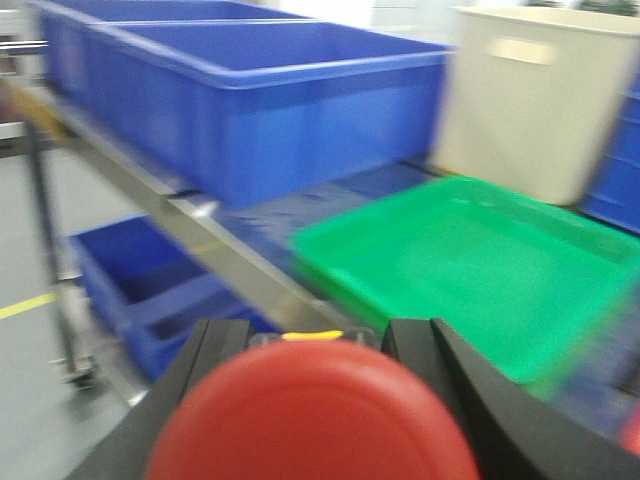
Out of the surface at (549, 242) and the surface at (155, 116), which is closer in? Reply in plain English. Answer: The surface at (549, 242) is nearer the lens.
What is the distance between the camera and the surface at (502, 71)? Reply in plain English. Answer: The camera is 62.1 centimetres from the surface at (502, 71).
Given the surface at (414, 188) and the surface at (230, 50), return the one closer to the camera. Reply in plain English. Answer: The surface at (414, 188) is closest.
How far is the surface at (20, 355) from me, looking through this camera? Reply in plain English. Answer: That's 158.3 centimetres.
What's the depth of the surface at (485, 241) in this frame? Reply in plain English. Answer: Close to 56.2 centimetres.
